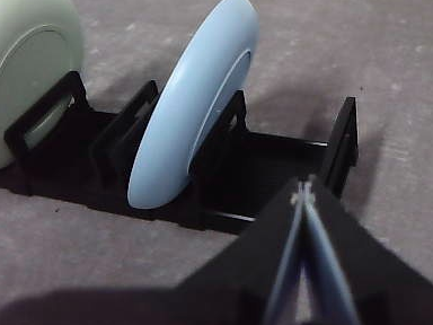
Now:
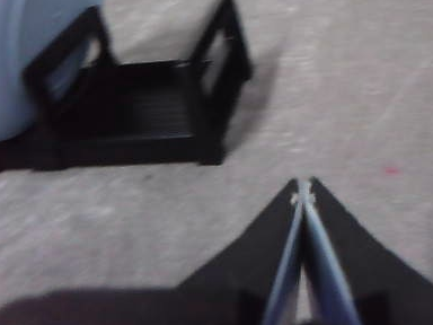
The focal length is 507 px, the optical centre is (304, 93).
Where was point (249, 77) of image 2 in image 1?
[355, 164]
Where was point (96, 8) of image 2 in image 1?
[240, 91]
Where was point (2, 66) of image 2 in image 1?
[182, 167]
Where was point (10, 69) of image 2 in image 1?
[186, 167]
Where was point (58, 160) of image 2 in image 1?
[202, 222]
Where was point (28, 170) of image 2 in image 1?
[177, 222]
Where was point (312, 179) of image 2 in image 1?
on the gripper
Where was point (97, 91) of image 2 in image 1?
[230, 155]
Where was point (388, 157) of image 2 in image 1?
out of view
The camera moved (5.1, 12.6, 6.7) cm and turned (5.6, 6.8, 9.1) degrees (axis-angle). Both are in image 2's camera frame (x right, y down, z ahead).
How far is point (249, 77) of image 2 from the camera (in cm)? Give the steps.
Same point in image 1: (355, 164)
Lens distortion: small
Corrected for the turn = (355, 164) rotated by (-5.6, -6.8, -9.1) degrees = (310, 210)
Parallax in y = 210 - 77 = 133 px
Pixels from centre = 210 - 93 = 117 px
Depth = (focal length * move down - pixels from centre * move ahead) / parallax = (507 * 12.6 - 117 * 6.7) / 133 = (6388.2 - 783.9) / 133 = 5604.3 / 133 = 42.1 cm
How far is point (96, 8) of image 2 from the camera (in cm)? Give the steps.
Same point in image 1: (240, 91)
Lens distortion: small
Corrected for the turn = (240, 91) rotated by (-5.6, -6.8, -9.1) degrees = (182, 156)
Parallax in y = 156 - 8 = 148 px
Pixels from centre = 156 - 93 = 63 px
Depth = (focal length * move down - pixels from centre * move ahead) / parallax = (507 * 12.6 - 63 * 6.7) / 148 = (6388.2 - 422.1) / 148 = 5966.1 / 148 = 40.3 cm
